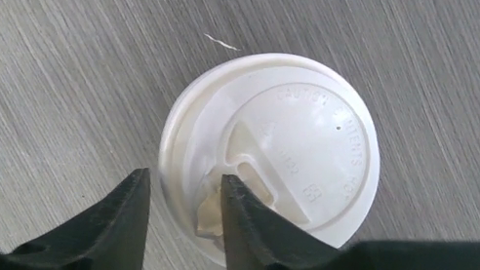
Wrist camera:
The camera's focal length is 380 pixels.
Laterally, the lid at (277, 122) lies away from the gripper tips by 3.4 cm to the right.
Along the gripper's pointing direction, the lid at (277, 122) lies ahead of the fingertips by 1.2 cm.
